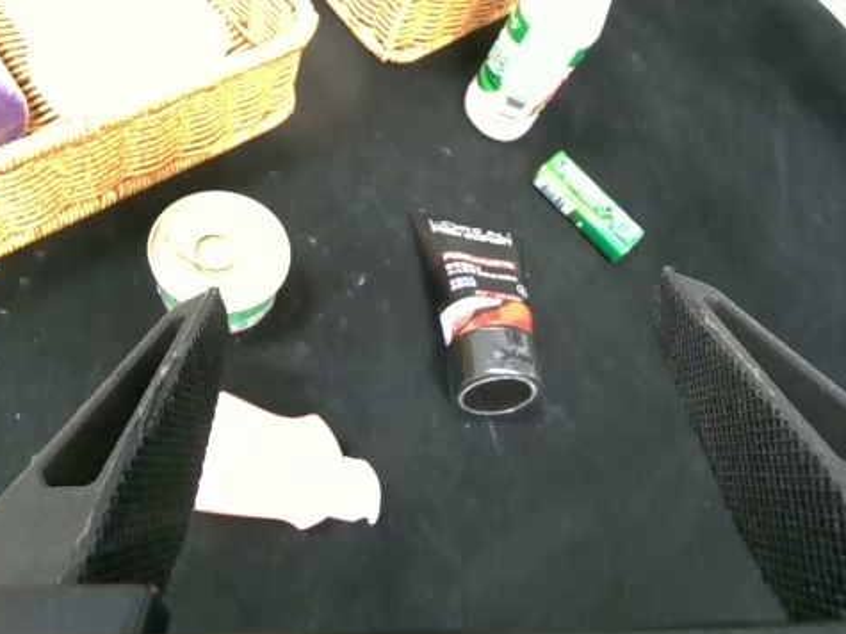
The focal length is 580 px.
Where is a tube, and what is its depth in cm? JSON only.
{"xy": [469, 251], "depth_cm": 33.5}
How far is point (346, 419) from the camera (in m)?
0.30
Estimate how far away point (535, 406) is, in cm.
33.3
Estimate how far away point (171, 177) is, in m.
0.32
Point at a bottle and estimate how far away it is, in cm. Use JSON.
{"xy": [553, 27], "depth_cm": 32.8}
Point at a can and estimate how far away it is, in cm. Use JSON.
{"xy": [216, 241], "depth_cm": 27.6}
